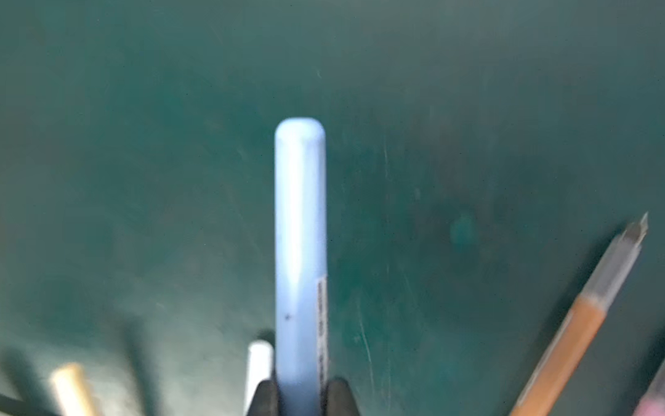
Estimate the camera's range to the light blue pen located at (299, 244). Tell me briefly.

0.080 meters, roughly.

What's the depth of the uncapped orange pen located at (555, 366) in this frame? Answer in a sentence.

I'd say 0.183 meters.

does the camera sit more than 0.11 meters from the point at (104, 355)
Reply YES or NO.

YES

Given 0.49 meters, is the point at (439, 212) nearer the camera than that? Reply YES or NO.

YES

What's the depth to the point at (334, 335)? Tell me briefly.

Approximately 0.192 meters.

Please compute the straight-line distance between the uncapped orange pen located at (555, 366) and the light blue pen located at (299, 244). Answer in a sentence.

That's roughly 0.151 meters.

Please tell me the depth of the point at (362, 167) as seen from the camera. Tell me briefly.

Somewhere near 0.200 meters.

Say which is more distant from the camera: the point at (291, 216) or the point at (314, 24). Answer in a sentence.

The point at (314, 24) sits farther back.

